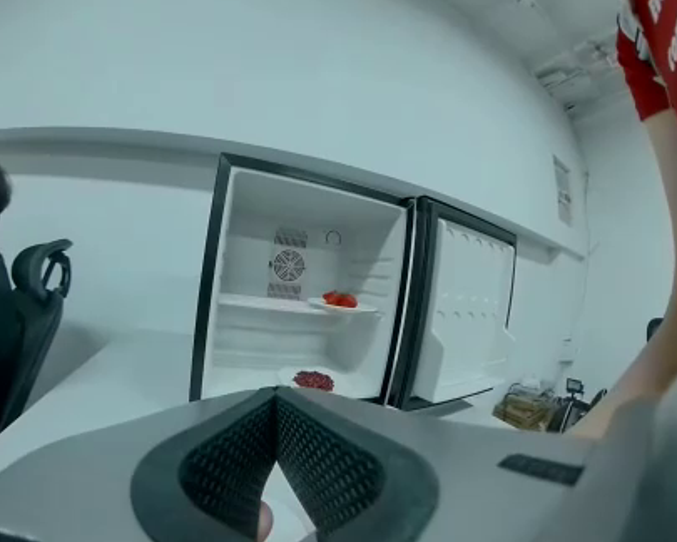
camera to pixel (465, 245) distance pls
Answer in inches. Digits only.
23.8
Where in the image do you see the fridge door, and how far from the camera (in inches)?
(463, 308), 24.1 inches
